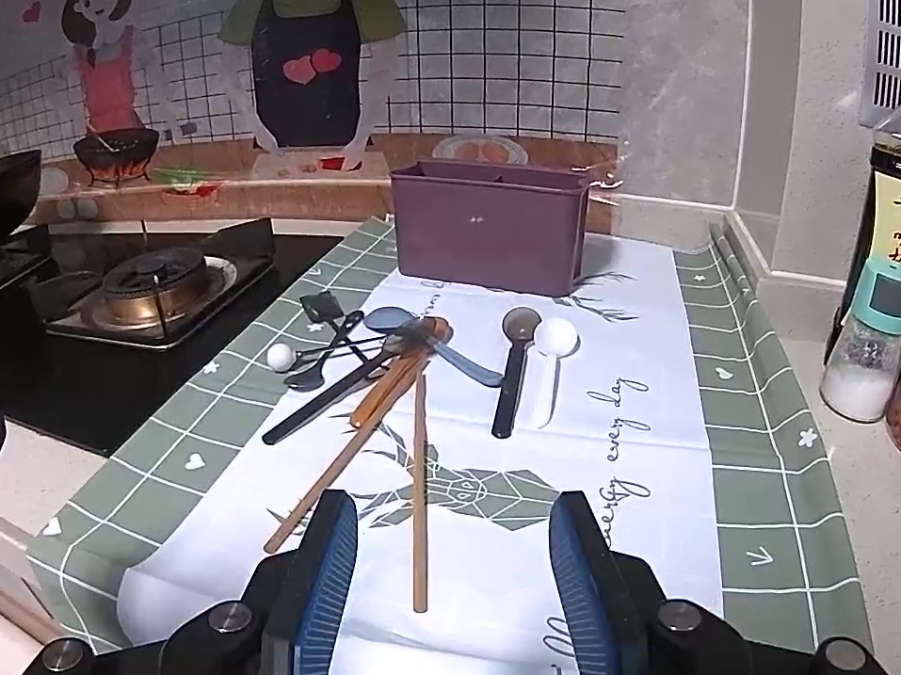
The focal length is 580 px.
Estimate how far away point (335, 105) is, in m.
0.69
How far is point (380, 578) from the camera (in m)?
0.27
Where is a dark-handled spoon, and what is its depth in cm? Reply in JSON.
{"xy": [520, 323], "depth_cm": 48.1}
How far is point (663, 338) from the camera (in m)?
0.47
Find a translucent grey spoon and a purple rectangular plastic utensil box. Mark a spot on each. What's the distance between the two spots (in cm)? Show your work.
Translucent grey spoon: pixel (389, 318), depth ≈ 48.3 cm
Purple rectangular plastic utensil box: pixel (489, 225), depth ≈ 52.5 cm
Offset in the image plane ≈ 12.4 cm
Depth offset = 52.5 − 48.3 = 4.2 cm
Distance = √(offset in the image plane² + depth offset²) = √(12.4² + 4.2²) = 13.1 cm
